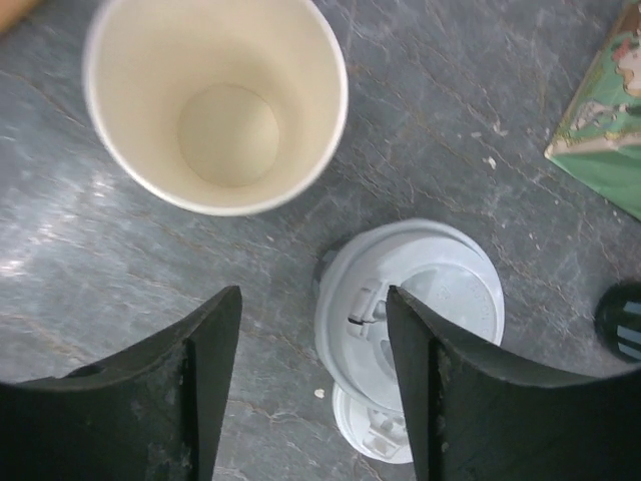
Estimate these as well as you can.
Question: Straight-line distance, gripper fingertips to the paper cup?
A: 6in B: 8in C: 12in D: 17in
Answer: A: 6in

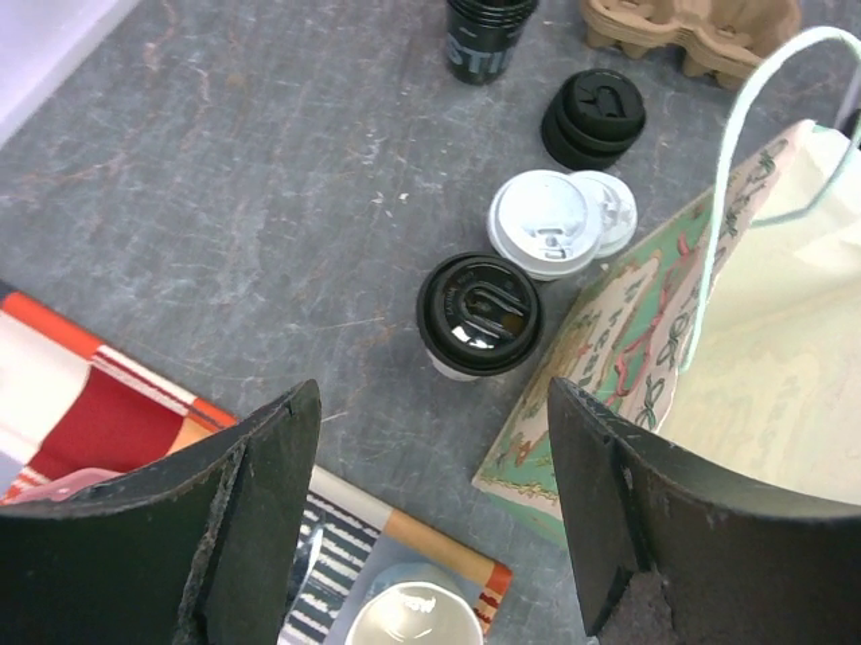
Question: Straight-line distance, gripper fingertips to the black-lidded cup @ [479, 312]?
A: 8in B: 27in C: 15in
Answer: A: 8in

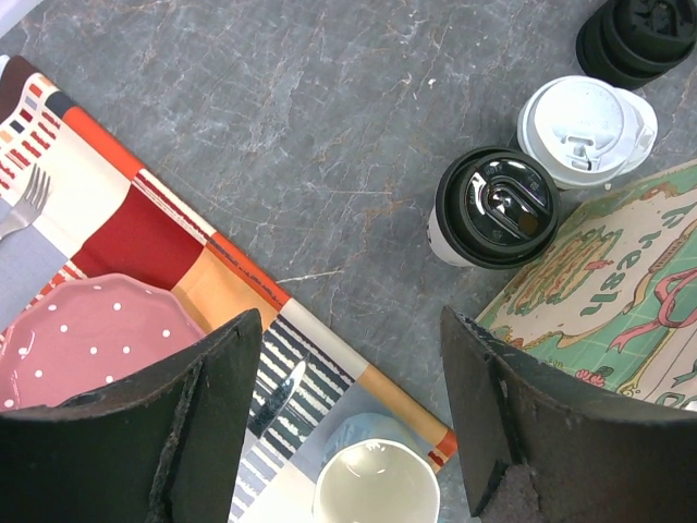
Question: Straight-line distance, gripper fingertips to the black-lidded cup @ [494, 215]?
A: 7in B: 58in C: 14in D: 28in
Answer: A: 7in

